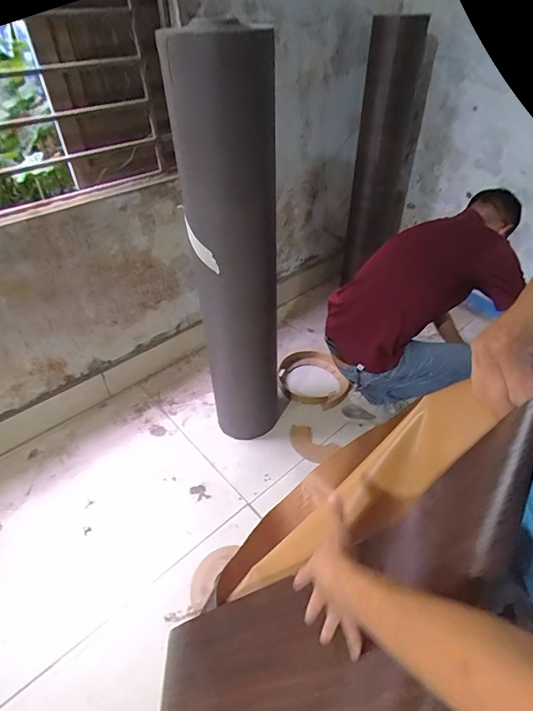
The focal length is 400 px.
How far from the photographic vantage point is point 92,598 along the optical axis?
46.49 inches

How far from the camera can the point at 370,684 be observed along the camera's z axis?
456 millimetres

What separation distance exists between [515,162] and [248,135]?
1522 millimetres

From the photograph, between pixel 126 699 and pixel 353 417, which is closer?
pixel 126 699

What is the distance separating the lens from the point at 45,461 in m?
1.55

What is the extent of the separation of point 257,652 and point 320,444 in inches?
38.06

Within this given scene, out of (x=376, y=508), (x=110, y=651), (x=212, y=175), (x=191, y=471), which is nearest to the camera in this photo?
(x=376, y=508)

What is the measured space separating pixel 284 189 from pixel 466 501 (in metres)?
1.91

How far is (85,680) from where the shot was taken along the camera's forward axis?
1.01 m

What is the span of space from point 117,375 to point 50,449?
0.40m

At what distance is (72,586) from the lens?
1206 mm

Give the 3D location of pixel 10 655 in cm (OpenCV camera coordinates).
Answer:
(-67.7, 79.3, 105.3)

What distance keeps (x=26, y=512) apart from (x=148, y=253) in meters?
1.04

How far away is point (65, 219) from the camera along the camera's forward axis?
1325 millimetres

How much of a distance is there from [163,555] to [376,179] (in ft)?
6.16

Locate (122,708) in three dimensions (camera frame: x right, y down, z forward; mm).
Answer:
(-350, 854, 964)

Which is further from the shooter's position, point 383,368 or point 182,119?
point 383,368

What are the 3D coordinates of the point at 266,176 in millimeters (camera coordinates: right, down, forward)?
(1, -488, 1089)

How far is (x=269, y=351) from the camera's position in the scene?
1.55 metres

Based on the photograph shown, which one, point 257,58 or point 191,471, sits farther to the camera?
point 191,471

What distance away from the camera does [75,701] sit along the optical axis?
0.97 metres

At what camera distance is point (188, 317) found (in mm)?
1934

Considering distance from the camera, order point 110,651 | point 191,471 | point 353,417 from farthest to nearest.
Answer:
point 353,417 > point 191,471 > point 110,651
